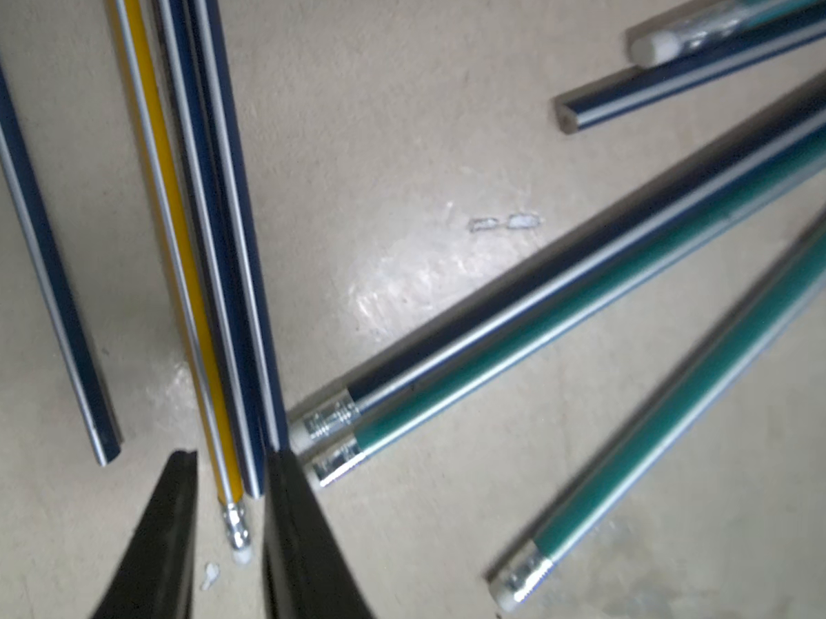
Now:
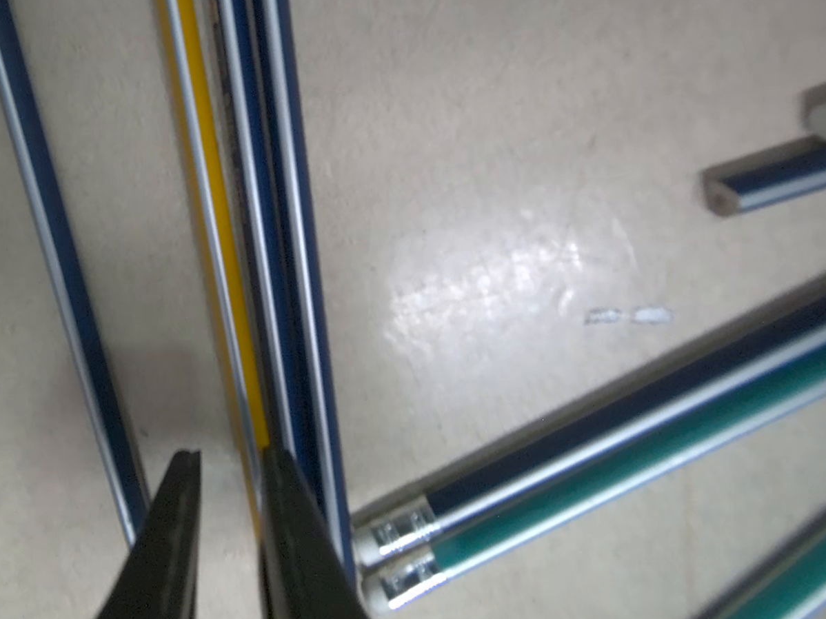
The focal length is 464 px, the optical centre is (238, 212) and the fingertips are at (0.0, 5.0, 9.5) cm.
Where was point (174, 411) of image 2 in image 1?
[130, 330]
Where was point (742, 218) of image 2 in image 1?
[585, 136]
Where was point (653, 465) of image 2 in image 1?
[527, 344]
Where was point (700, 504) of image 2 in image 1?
[570, 380]
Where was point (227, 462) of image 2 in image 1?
[177, 369]
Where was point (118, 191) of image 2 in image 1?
[75, 135]
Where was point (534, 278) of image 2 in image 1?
[425, 195]
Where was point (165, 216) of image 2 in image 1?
[116, 156]
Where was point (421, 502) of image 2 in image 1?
[344, 394]
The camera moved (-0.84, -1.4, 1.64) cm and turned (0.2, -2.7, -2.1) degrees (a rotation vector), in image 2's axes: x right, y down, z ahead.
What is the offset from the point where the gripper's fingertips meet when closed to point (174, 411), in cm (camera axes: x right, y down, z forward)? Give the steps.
Match in image 1: (130, 330)
Lens distortion: small
Without the rotation = (130, 330) rotated by (-0.2, 2.7, 2.1) degrees = (149, 327)
Parallax in y = 327 − 411 = -84 px
Pixels from centre = 327 − 212 = 115 px
Depth = (focal length × move down − pixels from centre × move ahead) / parallax = (464 × (-1.4) − 115 × 1.64) / (-84) = (-649.6 − 188.6) / (-84) = -838.2 / (-84) = 10.0 cm
Right of the camera ≈ -1.4 cm
Down from the camera ≈ 4.0 cm
Offset = (right, down, depth) − fingertips = (-1.4, 4.0, 10.0) − (0.0, 5.0, 9.5) = (-1.4, -1.0, 0.5) cm
Between the fingers? maybe
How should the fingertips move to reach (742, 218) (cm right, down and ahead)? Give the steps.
Match in image 1: (585, 136)
Lens distortion: small
Without the rotation = (585, 136) rotated by (-0.2, 2.7, 2.1) degrees = (623, 148)
Parallax in x = 623 − 742 = -119 px
Pixels from centre = 623 − 238 = 385 px
Depth = (focal length × move right − pixels from centre × move ahead) / parallax = (464 × (-0.84) − 385 × 1.64) / (-119) = (-389.76 − 631.4) / (-119) = -1021.16 / (-119) = 8.6 cm
Right of the camera = (x − centre x) × depth / focal length = (742 − 238) × 8.6 / 464 = 9.3 cm
Down from the camera = (y − centre y) × depth / focal length = (218 − 212) × 8.6 / 464 = 0.1 cm
Offset = (right, down, depth) − fingertips = (9.3, 0.1, 8.6) − (0.0, 5.0, 9.5) = (9.3, -4.9, -0.9) cm
Between the fingers? no
